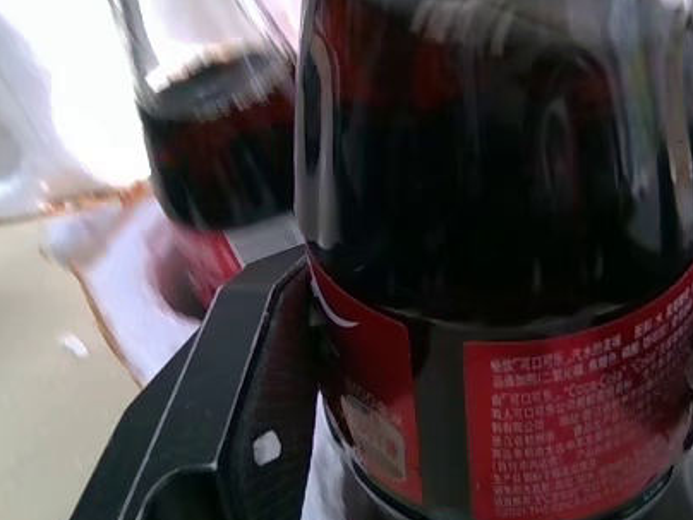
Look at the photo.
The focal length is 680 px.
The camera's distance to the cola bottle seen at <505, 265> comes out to 6.4 centimetres.
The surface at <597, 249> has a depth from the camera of 6.3 centimetres.
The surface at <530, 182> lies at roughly 6.2 centimetres from the camera.
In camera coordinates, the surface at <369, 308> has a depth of 7.1 centimetres.
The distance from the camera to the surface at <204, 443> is 6.1 centimetres.
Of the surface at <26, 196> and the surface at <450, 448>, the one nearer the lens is the surface at <450, 448>.
